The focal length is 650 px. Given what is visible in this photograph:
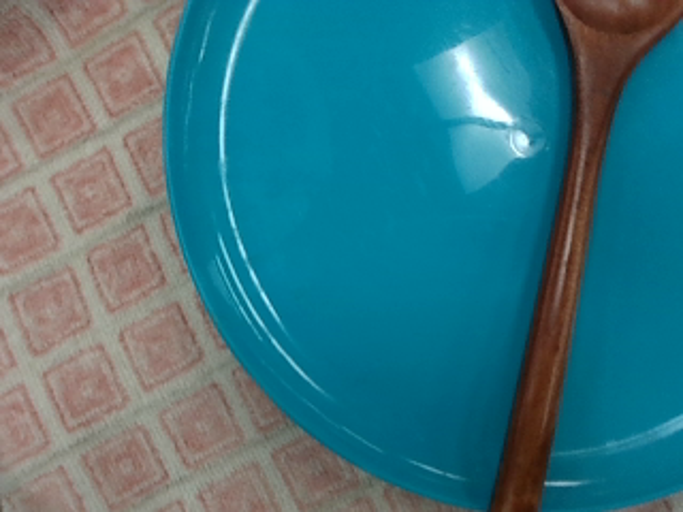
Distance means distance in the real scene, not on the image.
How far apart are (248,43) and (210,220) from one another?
0.148ft

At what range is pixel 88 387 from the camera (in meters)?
0.17

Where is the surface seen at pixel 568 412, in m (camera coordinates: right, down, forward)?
(0.052, 0.038, 0.158)

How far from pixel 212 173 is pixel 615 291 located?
10.2cm

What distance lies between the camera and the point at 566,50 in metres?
0.16

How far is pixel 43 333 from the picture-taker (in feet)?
0.56

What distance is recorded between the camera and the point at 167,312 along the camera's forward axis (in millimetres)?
171

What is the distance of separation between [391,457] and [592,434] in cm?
4.8

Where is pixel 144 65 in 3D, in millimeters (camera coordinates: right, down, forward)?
(-54, -49, 171)

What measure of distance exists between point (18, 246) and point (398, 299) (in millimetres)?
101

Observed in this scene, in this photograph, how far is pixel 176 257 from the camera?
172 millimetres

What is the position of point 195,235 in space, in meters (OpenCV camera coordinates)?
(-0.038, -0.005, 0.158)

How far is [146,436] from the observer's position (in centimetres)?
17.0

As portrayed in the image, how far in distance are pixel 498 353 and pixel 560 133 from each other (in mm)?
56

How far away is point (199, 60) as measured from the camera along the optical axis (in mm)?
160

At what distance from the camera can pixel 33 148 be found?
174 millimetres

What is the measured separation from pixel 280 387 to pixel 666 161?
0.355ft

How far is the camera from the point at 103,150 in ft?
0.57
